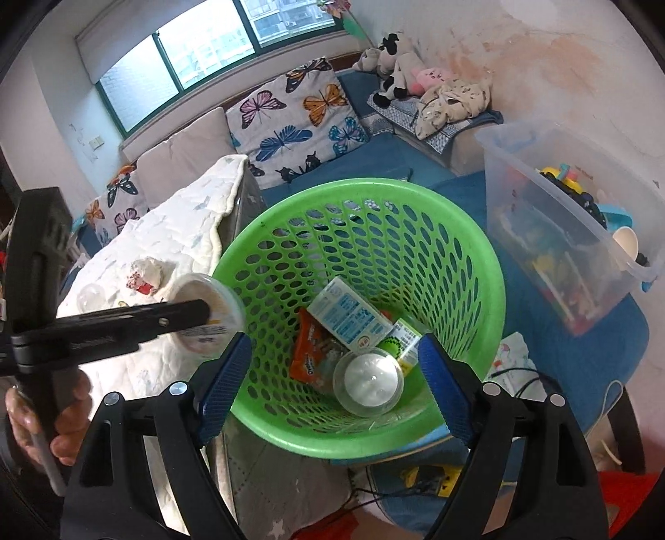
Q: Which sits further from the lens, the surface at column 506, row 396 or the surface at column 448, row 135? Tell me briefly.
A: The surface at column 448, row 135 is further away.
Q: For this image, determine the depth of the surface at column 183, row 149. Tell me briefly.
A: Close to 98.1 cm.
Q: Which of the surface at column 271, row 195 and the surface at column 452, row 161 is the camera farther from? Tell me briefly.
A: That's the surface at column 271, row 195.
